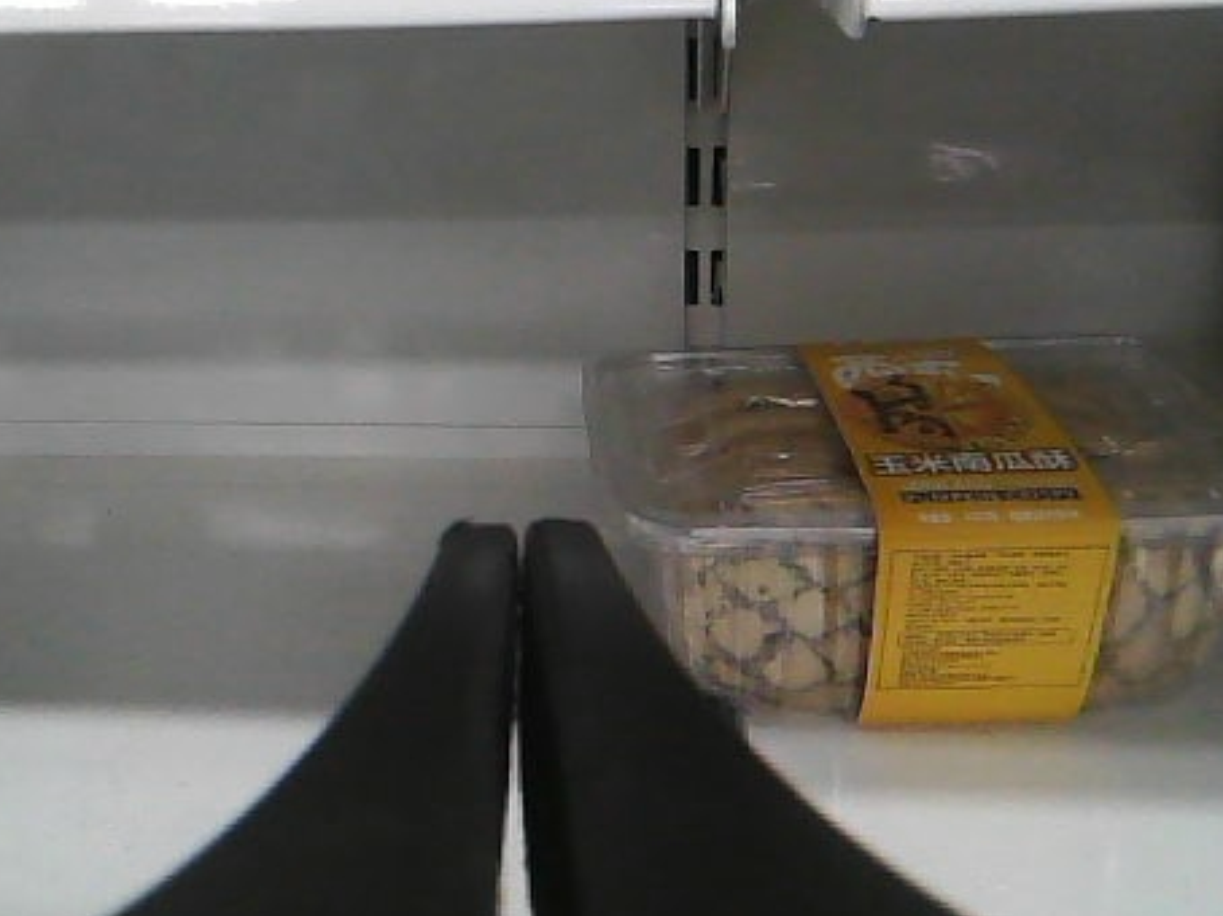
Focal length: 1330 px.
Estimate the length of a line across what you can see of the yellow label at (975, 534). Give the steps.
Real size ≈ 14.7 cm
Opposite edges: (944, 343), (1006, 718)
Size in pixels = √((1006 - 944)² + (718 - 343)²) = 380 px
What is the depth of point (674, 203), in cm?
61.6
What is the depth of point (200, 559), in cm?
59.8
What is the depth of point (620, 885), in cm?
6.5
